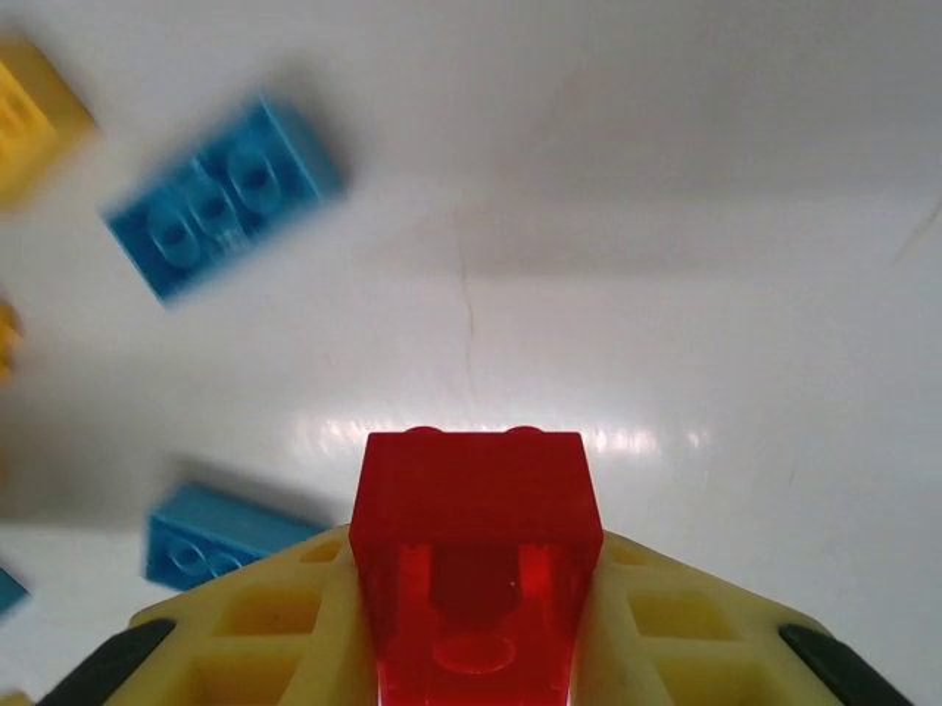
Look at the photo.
The width of the blue lego @ (x=267, y=169) is 3.0 centimeters.
Ranking the red lego @ (x=476, y=530) and the blue lego @ (x=267, y=169) by depth, the farther comes out as the blue lego.
